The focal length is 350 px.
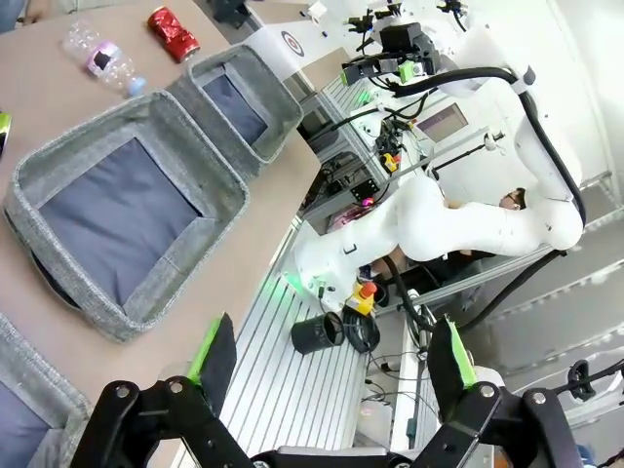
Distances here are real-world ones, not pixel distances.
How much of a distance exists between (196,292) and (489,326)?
306.1 centimetres

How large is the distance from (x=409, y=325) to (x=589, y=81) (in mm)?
2979

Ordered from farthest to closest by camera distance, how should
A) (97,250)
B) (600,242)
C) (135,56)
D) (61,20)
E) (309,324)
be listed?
(600,242) > (309,324) > (135,56) > (61,20) > (97,250)

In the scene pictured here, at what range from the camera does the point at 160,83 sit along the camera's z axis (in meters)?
0.56

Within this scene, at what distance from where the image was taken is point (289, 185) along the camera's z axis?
2.570 ft

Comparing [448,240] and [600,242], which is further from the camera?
[600,242]

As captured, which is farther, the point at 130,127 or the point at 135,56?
the point at 135,56

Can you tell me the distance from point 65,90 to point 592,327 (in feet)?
10.65

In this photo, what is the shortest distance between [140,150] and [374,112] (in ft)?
5.06

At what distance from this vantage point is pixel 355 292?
3.282 ft

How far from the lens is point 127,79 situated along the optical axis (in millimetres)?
466

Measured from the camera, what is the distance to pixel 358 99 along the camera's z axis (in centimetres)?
214.7

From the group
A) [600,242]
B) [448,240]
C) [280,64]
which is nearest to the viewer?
[448,240]

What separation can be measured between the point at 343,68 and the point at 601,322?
2.91 m

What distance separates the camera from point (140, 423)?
0.08 meters

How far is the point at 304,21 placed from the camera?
6.816 ft

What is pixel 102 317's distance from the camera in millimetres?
310

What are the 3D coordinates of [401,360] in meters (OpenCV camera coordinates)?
(0.257, 0.365, 1.004)

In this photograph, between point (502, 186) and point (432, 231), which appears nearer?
point (432, 231)

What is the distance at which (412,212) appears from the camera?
0.73 m

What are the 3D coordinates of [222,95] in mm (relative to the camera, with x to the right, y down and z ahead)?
(-197, -305, 691)

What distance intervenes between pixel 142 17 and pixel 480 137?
114.20 inches

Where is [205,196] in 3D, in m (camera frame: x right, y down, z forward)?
(-0.175, -0.067, 0.538)
